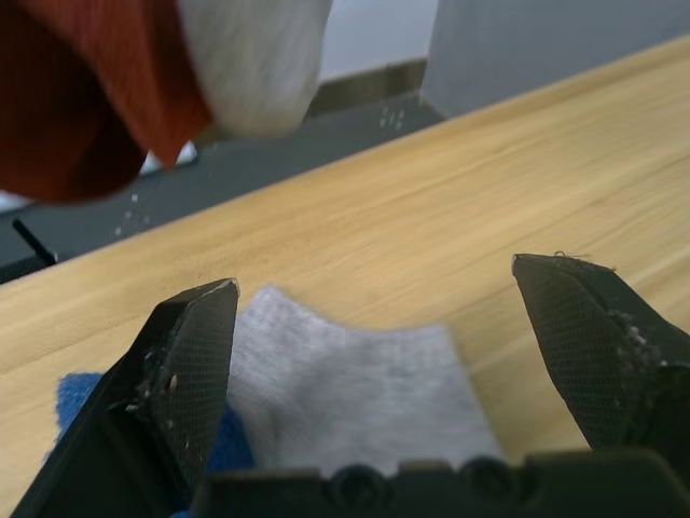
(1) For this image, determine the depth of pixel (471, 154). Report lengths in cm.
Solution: 18.7 cm
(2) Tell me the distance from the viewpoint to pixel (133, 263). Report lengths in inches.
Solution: 6.1 in
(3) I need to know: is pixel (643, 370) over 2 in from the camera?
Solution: yes
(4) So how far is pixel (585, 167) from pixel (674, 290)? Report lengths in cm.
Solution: 6.2 cm
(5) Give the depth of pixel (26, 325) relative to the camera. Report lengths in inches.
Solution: 5.6 in
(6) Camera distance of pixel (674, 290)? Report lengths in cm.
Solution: 15.6 cm
